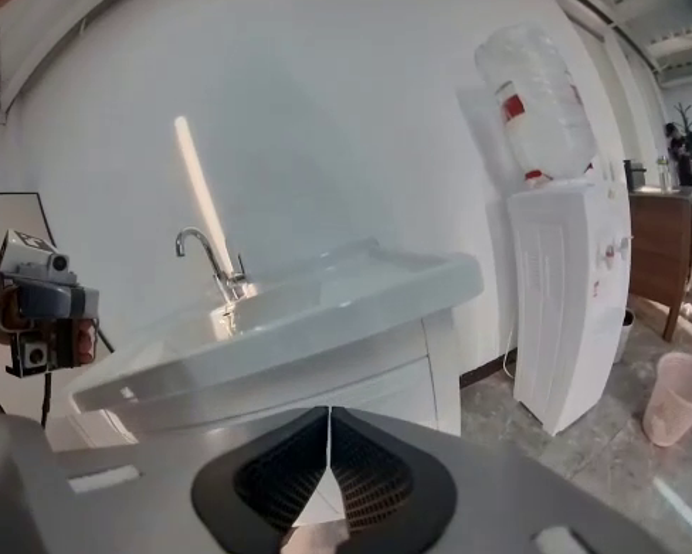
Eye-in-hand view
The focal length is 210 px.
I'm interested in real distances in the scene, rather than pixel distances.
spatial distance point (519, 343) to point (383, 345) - 754 millimetres
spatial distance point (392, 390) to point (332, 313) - 170 millimetres
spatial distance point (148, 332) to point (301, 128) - 994 millimetres
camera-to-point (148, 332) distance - 675 millimetres
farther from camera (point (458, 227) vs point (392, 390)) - Point (458, 227)
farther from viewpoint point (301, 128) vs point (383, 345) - Point (301, 128)
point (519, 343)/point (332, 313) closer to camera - Point (332, 313)
